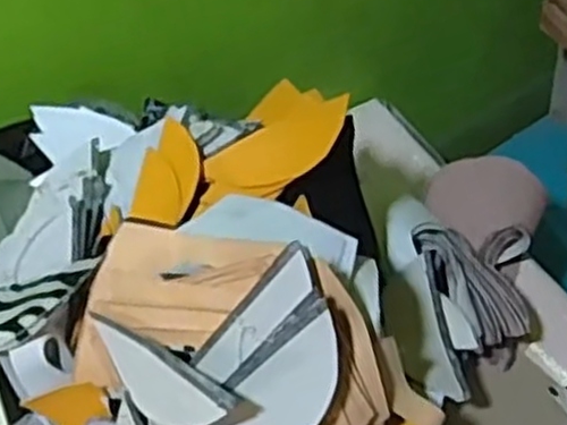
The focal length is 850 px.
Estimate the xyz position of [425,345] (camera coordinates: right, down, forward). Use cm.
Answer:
(10.0, 9.3, 58.5)

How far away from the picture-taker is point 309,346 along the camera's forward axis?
469 mm

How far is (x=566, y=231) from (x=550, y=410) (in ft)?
1.026

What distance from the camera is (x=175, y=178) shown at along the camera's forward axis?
0.555 metres

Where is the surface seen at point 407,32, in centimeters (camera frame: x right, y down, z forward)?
(12.0, -17.0, 81.1)

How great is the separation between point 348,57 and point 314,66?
0.037 m

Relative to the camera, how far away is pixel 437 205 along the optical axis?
28.14 inches

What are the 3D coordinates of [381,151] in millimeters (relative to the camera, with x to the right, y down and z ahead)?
(93, -56, 787)

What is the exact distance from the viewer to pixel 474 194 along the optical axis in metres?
0.695

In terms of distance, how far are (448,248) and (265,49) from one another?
0.226 meters

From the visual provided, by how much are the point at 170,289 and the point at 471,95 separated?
529 mm

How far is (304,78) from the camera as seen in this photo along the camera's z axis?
0.777 metres

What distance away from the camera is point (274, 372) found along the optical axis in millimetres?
475

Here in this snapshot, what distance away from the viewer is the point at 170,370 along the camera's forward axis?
480 millimetres

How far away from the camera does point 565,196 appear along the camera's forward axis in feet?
2.935

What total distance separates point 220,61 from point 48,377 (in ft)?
0.966

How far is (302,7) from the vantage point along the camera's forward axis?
721 millimetres
